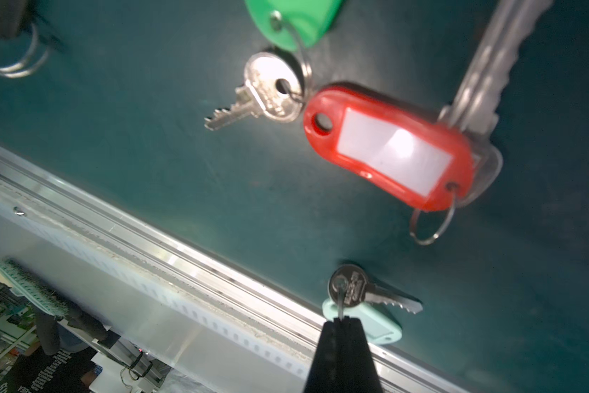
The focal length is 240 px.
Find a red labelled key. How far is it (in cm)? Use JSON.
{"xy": [408, 154], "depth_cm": 6.6}
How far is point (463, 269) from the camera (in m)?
0.091
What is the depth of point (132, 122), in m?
0.103
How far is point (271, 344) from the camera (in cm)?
19.9
